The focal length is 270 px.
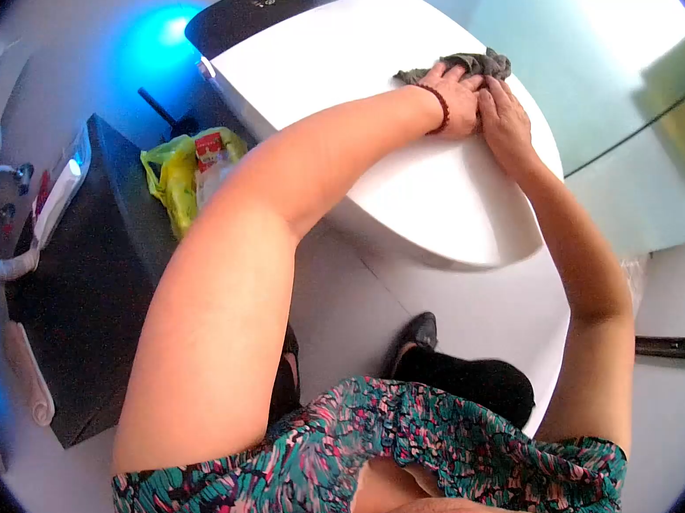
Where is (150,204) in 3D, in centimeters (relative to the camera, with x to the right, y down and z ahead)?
(-39.9, -10.4, 45.2)

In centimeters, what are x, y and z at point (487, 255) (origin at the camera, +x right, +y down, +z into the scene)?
(16.8, 0.0, 28.1)

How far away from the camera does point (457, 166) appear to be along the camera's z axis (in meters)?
0.280

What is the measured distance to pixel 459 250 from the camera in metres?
0.276

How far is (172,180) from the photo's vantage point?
43.7 cm

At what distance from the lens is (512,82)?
300 mm

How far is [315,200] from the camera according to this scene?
0.606 feet

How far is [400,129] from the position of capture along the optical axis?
21.3 cm

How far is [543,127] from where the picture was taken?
29.0cm

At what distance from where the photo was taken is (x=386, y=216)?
271 millimetres

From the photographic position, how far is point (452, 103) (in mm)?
239
